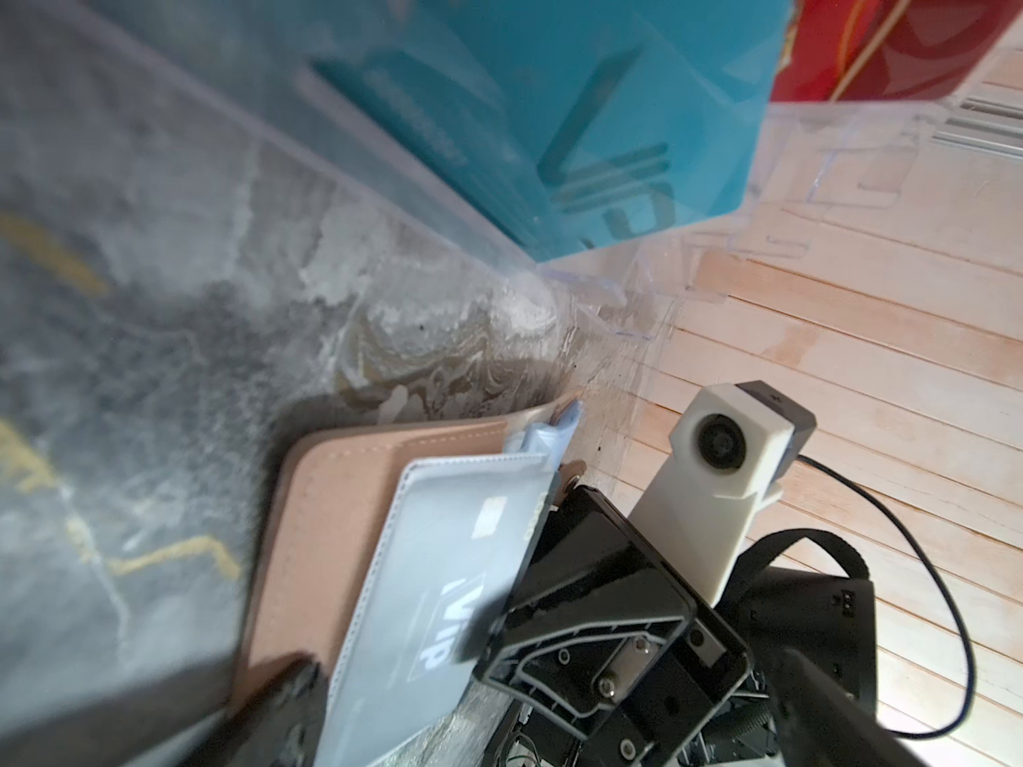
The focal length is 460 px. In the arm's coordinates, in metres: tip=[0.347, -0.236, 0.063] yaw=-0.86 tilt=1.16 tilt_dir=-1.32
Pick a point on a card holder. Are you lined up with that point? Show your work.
Card holder: pixel (330, 507)
Where the gripper would land if it went straight down: (393, 588)
Offset right in the picture ≈ 0.000 m
Offset up in the picture ≈ 0.033 m
Picture right, in the arm's axes = (cos(yaw), sin(yaw)) = (cos(-0.86), sin(-0.86)) = (0.652, -0.758)
Picture up, in the arm's axes = (-sin(yaw), cos(yaw)) = (0.758, 0.652)
Move = offset right × picture right + offset up × picture up = 0.000 × (0.652, -0.758) + 0.033 × (0.758, 0.652) = (0.025, 0.022) m
Target = tip + move = (0.347, -0.236) + (0.025, 0.022) = (0.372, -0.214) m
Distance to move = √(0.025² + 0.022²) = 0.033 m
Lined up (within 0.02 m)? 0.033 ≥ 0.02, so no
